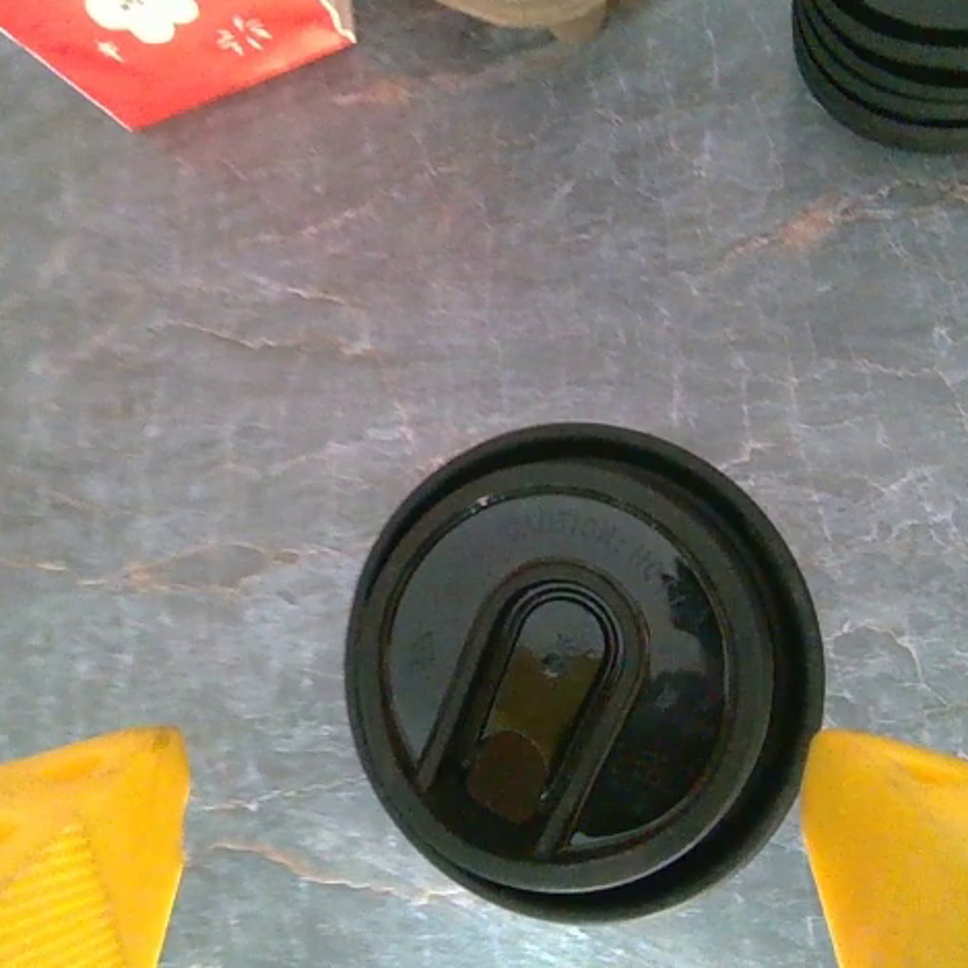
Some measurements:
The real-world distance between the red bag located at x=153, y=48 and the black lid located at x=585, y=649 is approximately 28.6 centimetres.
From the image, the width of the black lid located at x=585, y=649 is estimated at 8.3 centimetres.
From the lens, the red bag is about 29.8 centimetres away.
